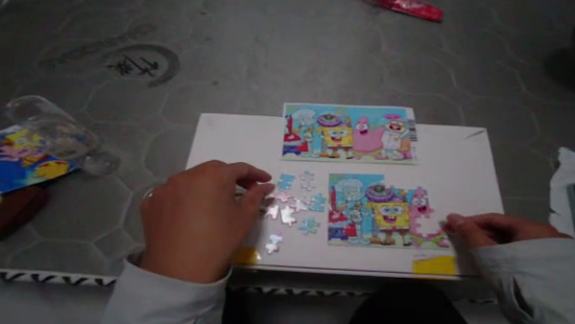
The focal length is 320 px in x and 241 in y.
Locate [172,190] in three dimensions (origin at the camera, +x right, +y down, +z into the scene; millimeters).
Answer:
(-82, 28, 234)

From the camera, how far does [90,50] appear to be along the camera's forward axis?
2.061 ft

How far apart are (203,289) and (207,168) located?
0.355 feet

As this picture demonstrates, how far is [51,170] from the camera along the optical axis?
18.84 inches

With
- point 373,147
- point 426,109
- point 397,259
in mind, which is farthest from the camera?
point 426,109

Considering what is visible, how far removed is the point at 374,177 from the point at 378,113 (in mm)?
109

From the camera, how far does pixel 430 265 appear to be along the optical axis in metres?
0.307

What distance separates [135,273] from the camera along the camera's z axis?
0.202m

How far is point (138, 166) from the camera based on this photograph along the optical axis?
49.9 cm

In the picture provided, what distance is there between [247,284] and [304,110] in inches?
11.87

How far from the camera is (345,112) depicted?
0.393 m

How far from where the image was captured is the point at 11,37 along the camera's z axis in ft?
2.103

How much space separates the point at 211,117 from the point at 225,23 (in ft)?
1.403

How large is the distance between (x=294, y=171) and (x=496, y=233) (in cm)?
20.9

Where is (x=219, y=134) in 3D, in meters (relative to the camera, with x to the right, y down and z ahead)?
(-0.078, -0.041, 0.377)

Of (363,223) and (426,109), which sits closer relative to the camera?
(363,223)

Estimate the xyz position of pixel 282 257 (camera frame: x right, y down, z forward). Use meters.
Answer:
(-0.005, 0.124, 0.314)

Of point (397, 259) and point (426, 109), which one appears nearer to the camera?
point (397, 259)

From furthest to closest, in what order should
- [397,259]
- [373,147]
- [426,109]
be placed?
1. [426,109]
2. [373,147]
3. [397,259]

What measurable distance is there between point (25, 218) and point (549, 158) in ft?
2.619

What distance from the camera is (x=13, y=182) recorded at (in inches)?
17.81

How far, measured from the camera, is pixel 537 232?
25.8 cm
